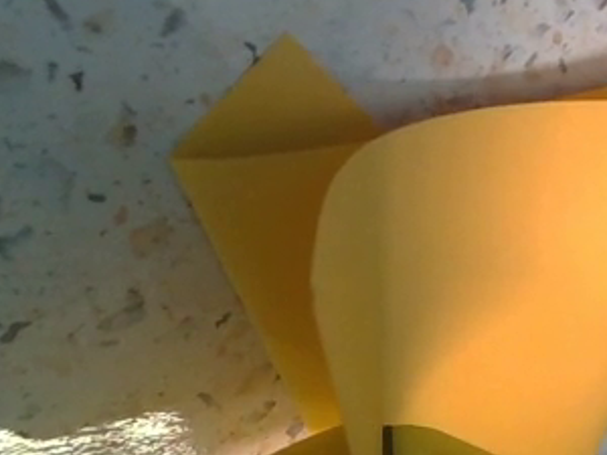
Query: distance between the spot at pixel <470, 358> and the spot at pixel <53, 421> (inches)?
Result: 2.1 in
Query: distance from the spot at pixel <310, 304> to the spot at pixel <411, 13> (inches)?
Result: 1.3 in
Query: how far away is the spot at pixel <160, 389> from the camera in this shot
[inches]
Result: 3.4 in
Query: Guess how far the spot at pixel <310, 304> is from the lens. [inches]
Result: 3.4 in
Query: Along the camera's optical axis, how much farther is the spot at pixel <470, 358> than the spot at pixel <411, 13> (inches)?
Result: 1.3 in
